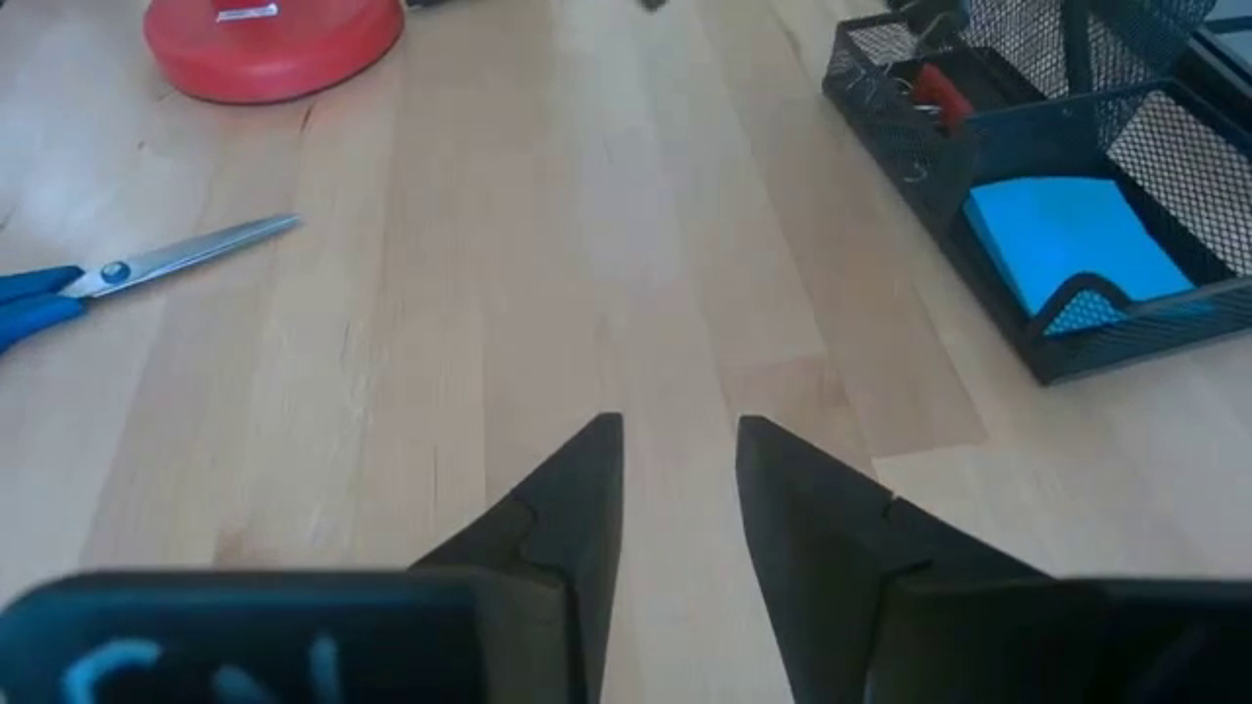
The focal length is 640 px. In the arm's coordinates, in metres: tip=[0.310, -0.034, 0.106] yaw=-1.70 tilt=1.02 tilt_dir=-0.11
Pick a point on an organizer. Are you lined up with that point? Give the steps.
Organizer: at (1080, 110)
Where the gripper would land, going straight down: (668, 634)
Offset right in the image ~ 0.186 m
Offset up in the image ~ 0.198 m
Image right, in the arm's axes = (cos(yaw), sin(yaw)) = (cos(-1.70), sin(-1.70)) = (-0.129, -0.992)
Image up, in the arm's axes = (-sin(yaw), cos(yaw)) = (0.992, -0.129)
Move = offset right * image right + offset up * image up = 0.186 * (-0.129, -0.992) + 0.198 * (0.992, -0.129) = (0.172, -0.210) m
Target = tip + move = (0.310, -0.034) + (0.172, -0.210) = (0.482, -0.244) m
Distance to move = sqrt(0.172**2 + (-0.210)**2) = 0.271 m
Lined up (within 0.02 m)? 0.271 >= 0.02, so no
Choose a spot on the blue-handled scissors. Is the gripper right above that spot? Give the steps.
Blue-handled scissors: at (45, 294)
Where the gripper would land, going straight down: (668, 634)
Offset right in the image ~ -0.272 m
Offset up in the image ~ 0.139 m
Image right, in the arm's axes = (cos(yaw), sin(yaw)) = (cos(-1.70), sin(-1.70)) = (-0.129, -0.992)
Image up, in the arm's axes = (-sin(yaw), cos(yaw)) = (0.992, -0.129)
Move = offset right * image right + offset up * image up = -0.272 * (-0.129, -0.992) + 0.139 * (0.992, -0.129) = (0.173, 0.252) m
Target = tip + move = (0.310, -0.034) + (0.173, 0.252) = (0.483, 0.218) m
Distance to move = sqrt(0.173**2 + 0.252**2) = 0.306 m
Lined up (within 0.02 m)? 0.306 >= 0.02, so no
